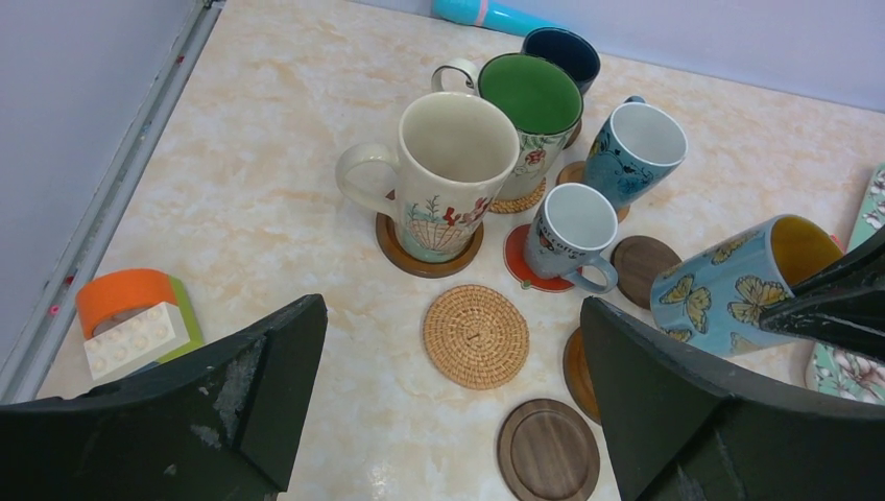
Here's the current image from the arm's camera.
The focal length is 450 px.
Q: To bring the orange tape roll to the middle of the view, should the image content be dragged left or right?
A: right
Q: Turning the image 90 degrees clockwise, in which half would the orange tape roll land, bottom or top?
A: top
